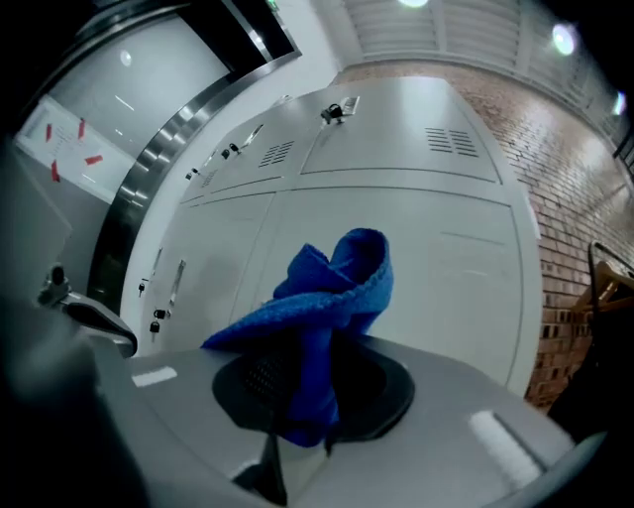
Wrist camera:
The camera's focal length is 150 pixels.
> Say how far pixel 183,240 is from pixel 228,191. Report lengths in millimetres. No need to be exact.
roughly 184 mm
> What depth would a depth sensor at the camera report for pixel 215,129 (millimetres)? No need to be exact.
roughly 545 mm
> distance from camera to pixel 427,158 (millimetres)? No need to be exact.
roughly 136 mm
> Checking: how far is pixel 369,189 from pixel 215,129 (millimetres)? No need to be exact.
roughly 900 mm
